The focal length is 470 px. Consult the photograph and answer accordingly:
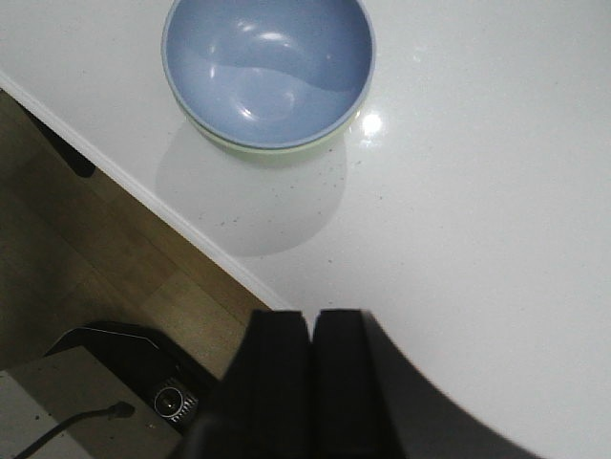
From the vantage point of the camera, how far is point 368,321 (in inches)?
4.21

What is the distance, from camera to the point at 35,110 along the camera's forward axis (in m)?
0.367

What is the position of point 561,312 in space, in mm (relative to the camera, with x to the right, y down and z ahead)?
(174, 63, 318)

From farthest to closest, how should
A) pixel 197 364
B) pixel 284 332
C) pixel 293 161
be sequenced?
pixel 197 364 → pixel 293 161 → pixel 284 332

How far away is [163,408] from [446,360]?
2.336ft

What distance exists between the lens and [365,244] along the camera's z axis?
1.090ft

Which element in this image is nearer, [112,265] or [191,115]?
[191,115]

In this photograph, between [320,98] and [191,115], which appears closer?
[191,115]

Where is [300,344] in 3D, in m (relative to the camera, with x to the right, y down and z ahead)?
(0.000, 0.026, 0.096)

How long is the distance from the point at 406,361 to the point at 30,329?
121.8 centimetres

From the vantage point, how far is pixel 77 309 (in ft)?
3.655

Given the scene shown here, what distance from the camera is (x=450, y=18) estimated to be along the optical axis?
40.7 cm

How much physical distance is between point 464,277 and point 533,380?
0.075m

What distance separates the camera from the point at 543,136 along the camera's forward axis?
14.40 inches

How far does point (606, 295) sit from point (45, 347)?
1124 millimetres

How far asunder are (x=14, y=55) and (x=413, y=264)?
0.354m

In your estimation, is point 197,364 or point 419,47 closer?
point 419,47

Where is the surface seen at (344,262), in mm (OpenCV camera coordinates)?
(29, 31, 327)

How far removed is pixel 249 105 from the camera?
36.4cm

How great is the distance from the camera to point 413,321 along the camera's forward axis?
1.030 feet

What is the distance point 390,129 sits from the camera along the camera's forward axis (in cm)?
36.6

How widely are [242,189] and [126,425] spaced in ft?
1.853

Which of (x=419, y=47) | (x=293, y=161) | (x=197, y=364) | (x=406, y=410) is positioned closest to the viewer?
(x=406, y=410)
